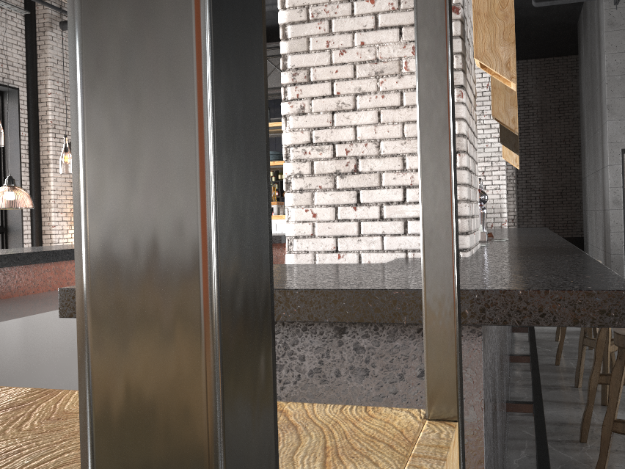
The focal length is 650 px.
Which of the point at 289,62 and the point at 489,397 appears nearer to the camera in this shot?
the point at 489,397

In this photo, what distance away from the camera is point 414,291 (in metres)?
1.61

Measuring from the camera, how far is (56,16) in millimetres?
10329

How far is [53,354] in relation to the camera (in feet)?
12.9

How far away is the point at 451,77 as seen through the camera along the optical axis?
0.70 m

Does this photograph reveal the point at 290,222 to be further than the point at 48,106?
No

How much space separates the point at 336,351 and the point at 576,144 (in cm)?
1529

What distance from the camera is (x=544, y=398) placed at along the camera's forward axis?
435cm

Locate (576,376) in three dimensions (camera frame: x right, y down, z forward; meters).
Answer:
(1.87, 1.01, 4.58)

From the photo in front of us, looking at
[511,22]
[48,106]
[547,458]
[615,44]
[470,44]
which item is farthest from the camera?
[48,106]

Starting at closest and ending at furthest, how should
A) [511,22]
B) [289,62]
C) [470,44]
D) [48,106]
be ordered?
[511,22], [289,62], [470,44], [48,106]

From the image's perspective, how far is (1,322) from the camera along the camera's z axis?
3.56 metres

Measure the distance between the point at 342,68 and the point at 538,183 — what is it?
46.1 feet

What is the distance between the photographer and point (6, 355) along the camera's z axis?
360 centimetres

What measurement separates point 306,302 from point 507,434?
7.48 feet

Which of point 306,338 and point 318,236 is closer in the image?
point 306,338

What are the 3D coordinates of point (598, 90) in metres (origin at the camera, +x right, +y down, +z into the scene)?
(4.40, -2.21, 9.83)

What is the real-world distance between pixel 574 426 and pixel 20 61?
9472 millimetres

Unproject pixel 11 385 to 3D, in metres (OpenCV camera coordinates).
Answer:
(-1.64, 0.82, 3.62)

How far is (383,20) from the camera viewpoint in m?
2.78

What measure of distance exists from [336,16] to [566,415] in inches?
110

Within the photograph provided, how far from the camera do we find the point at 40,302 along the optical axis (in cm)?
437

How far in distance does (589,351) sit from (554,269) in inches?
165
